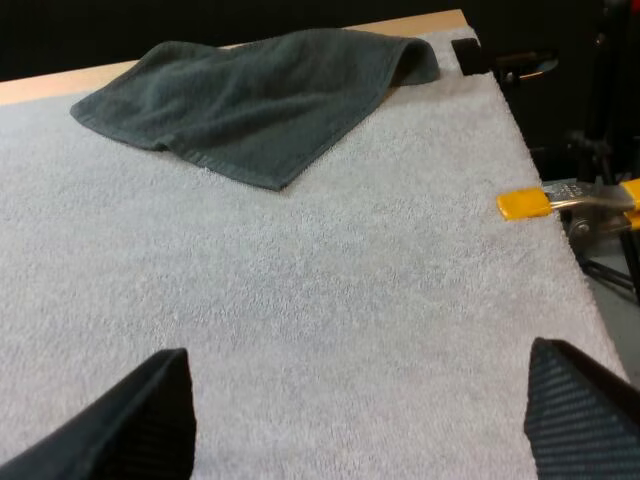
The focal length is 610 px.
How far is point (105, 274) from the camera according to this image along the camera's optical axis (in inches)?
18.64

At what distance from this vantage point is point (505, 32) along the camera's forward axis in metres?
1.141

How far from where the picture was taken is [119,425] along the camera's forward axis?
0.082m

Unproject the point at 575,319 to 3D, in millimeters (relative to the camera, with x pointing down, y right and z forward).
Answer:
(45, 158, 391)

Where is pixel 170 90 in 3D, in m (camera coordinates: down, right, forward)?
(-0.163, -0.160, 0.627)

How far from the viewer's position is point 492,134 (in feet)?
1.755

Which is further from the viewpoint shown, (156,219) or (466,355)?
(156,219)

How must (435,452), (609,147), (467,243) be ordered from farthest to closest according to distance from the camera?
(609,147) > (467,243) > (435,452)

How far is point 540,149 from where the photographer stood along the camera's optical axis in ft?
4.409

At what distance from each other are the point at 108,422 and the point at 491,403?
0.308 meters

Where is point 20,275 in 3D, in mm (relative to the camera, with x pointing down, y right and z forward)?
(21, -243, 486)

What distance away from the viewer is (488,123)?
0.546 metres

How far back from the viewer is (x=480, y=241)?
44.7 cm

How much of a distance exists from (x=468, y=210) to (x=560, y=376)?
0.382 m

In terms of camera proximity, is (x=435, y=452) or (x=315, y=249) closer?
(x=435, y=452)

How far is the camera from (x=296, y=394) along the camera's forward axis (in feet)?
1.234

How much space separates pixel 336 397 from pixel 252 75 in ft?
1.189

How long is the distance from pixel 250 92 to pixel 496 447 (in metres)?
0.410

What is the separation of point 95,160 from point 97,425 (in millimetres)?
547

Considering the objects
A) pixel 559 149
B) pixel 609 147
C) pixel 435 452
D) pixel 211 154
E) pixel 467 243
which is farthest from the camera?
pixel 559 149

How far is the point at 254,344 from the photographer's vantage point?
1.335 ft

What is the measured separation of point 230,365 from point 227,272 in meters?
0.084

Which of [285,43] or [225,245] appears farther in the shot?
[285,43]
